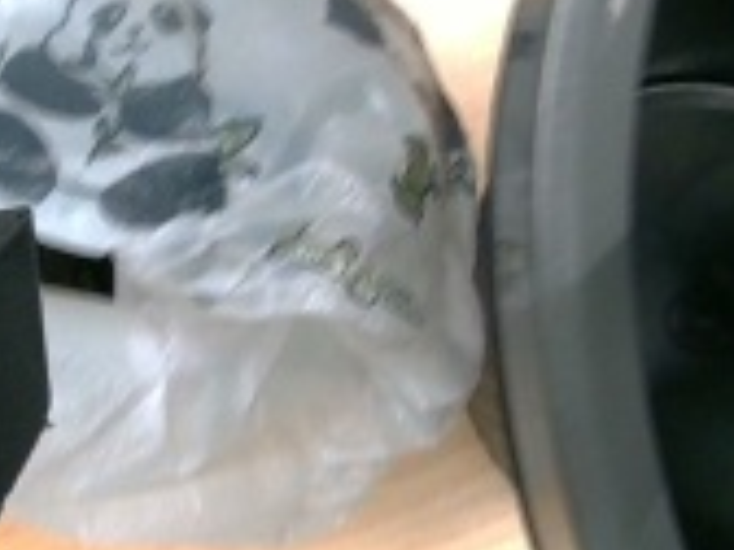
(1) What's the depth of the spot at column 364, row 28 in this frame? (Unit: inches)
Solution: It's 9.8 in away.
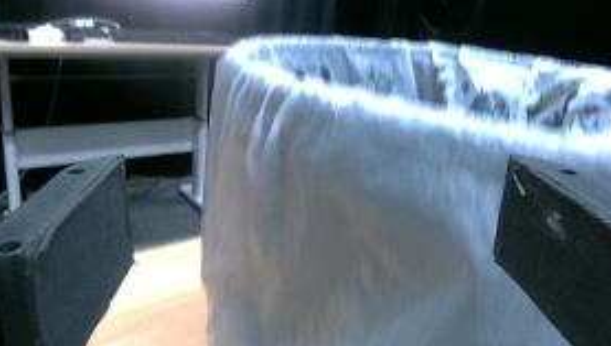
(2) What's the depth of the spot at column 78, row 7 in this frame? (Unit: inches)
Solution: It's 69.9 in away.
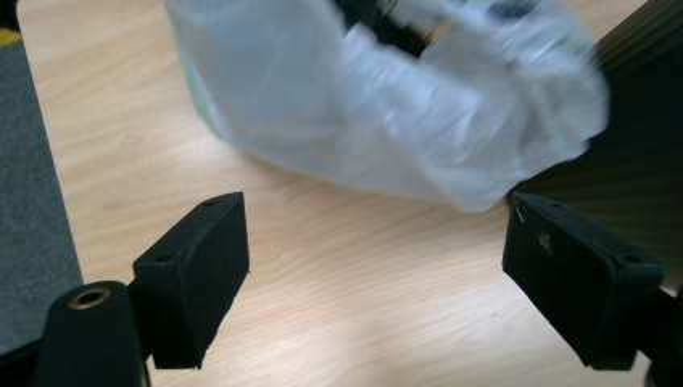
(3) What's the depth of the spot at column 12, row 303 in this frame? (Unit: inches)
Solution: It's 36.9 in away.
